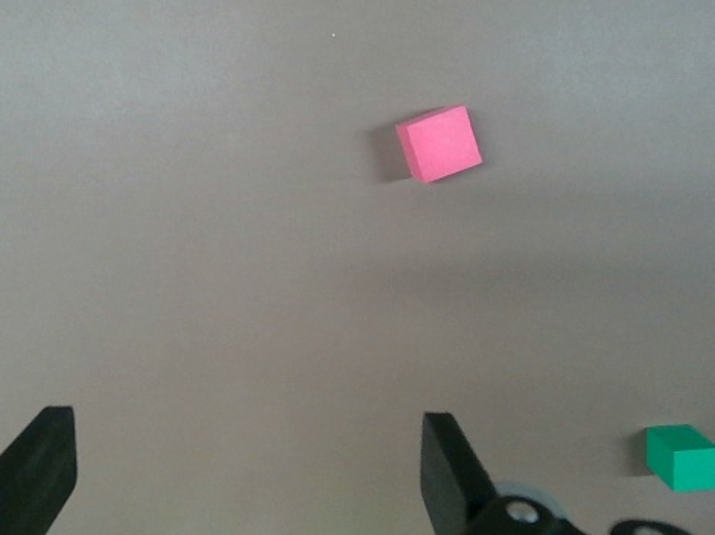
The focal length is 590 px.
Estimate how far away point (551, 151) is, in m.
0.625
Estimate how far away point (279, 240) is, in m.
0.646
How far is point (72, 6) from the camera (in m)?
0.606
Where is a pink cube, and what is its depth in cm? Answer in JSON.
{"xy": [438, 140], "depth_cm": 56.8}
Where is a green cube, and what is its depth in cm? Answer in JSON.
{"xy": [682, 455], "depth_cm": 64.1}
